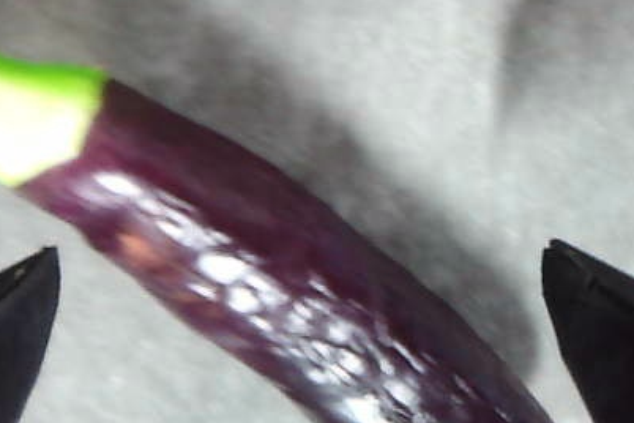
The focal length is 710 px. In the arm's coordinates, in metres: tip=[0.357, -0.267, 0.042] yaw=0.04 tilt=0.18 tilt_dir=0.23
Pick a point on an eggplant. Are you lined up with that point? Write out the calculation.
Eggplant: pixel (292, 313)
Going straight down, the gripper lands at: (301, 262)
Error right in the image ≈ -0.001 m
Error up in the image ≈ -0.009 m
Image right, in the arm's axes = (cos(yaw), sin(yaw)) = (cos(0.04), sin(0.04)) = (0.999, 0.040)
Image up, in the arm's axes = (-sin(yaw), cos(yaw)) = (-0.040, 0.999)
Move = error right × image right + error up × image up = -0.001 × (0.999, 0.040) + (-0.009) × (-0.040, 0.999) = (-0.001, -0.009) m
Goal = tip + move = (0.357, -0.267) + (-0.001, -0.009) = (0.356, -0.276) m
Distance to move = √((-0.001)² + (-0.009)²) = 0.009 m
Lined up (within 0.02 m)? 0.009 < 0.02, so yes
